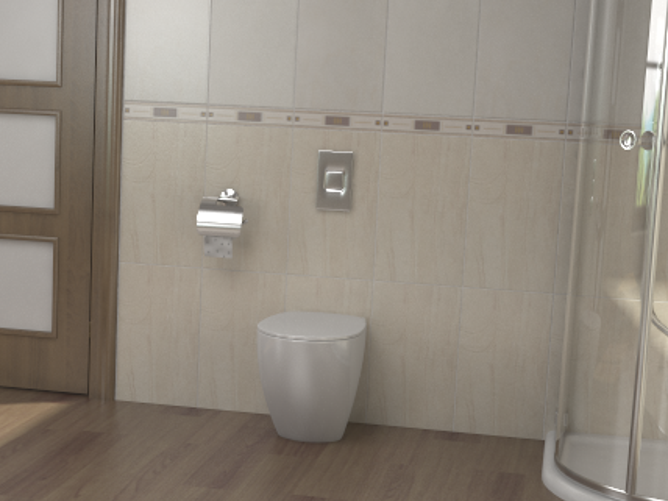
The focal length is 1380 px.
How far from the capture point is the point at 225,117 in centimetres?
476

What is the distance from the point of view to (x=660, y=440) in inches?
149

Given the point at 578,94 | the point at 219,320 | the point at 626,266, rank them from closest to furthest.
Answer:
the point at 626,266 → the point at 578,94 → the point at 219,320

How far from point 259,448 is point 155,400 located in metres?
0.67

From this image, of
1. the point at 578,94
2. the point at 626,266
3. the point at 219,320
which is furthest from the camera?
the point at 219,320

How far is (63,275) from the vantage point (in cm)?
494

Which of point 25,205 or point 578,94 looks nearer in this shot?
point 578,94

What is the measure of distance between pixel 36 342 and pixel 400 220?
1405 mm

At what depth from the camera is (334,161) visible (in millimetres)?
4705

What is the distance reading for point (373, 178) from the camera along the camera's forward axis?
15.4 ft

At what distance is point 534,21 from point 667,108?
3.07ft

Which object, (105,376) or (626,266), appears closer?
(626,266)

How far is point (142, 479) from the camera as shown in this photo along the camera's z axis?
397 centimetres

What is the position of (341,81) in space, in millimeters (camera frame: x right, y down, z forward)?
(22, -565, 4681)

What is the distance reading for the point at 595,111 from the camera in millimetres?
3960

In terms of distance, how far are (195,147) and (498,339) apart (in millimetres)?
1228

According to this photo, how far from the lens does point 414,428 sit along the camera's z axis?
15.6 feet

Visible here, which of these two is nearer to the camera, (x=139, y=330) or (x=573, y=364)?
(x=573, y=364)

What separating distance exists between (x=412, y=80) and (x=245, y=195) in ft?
2.28

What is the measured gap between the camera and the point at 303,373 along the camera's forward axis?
14.1ft

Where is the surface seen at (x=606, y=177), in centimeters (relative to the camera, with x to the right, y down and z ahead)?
(76, -20, 390)

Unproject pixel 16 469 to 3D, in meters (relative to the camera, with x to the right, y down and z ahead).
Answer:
(-0.93, 0.64, 4.01)

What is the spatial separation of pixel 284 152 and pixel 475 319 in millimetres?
860
